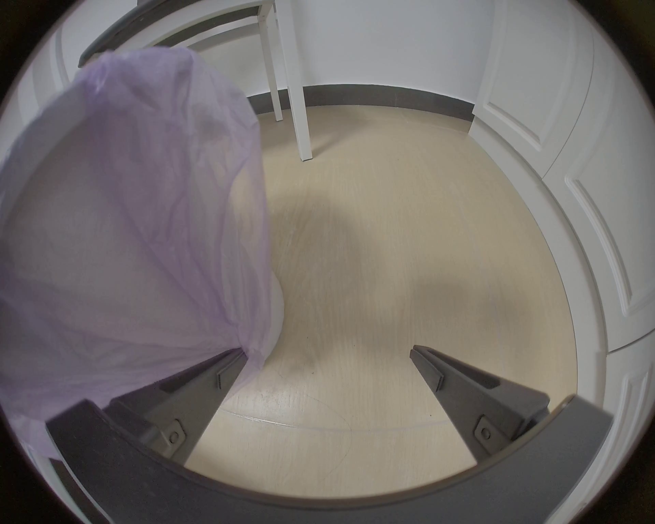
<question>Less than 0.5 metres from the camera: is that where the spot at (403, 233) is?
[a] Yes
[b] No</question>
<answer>[a]</answer>
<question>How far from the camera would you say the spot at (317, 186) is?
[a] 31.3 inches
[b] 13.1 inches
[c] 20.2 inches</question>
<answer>[b]</answer>
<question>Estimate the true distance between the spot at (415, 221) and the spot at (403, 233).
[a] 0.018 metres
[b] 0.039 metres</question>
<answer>[b]</answer>
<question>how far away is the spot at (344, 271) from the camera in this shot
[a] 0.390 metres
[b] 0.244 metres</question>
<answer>[b]</answer>
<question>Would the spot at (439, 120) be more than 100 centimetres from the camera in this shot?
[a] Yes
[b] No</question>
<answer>[b]</answer>
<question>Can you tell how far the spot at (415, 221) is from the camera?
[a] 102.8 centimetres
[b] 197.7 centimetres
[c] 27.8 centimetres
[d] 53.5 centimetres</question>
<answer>[c]</answer>
